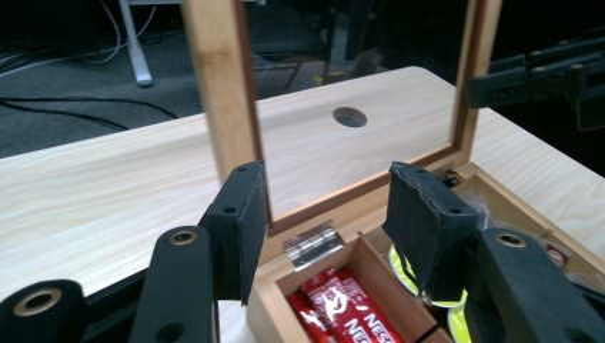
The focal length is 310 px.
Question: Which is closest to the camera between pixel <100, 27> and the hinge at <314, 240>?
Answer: The hinge at <314, 240>.

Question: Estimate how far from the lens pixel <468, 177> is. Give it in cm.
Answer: 26.9 cm.

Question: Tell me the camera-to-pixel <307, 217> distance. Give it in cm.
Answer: 19.6 cm.

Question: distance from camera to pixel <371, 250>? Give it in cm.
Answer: 20.4 cm.

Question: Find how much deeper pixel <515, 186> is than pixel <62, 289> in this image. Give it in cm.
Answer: 32.3 cm.

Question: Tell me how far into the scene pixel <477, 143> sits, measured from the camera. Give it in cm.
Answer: 44.1 cm.

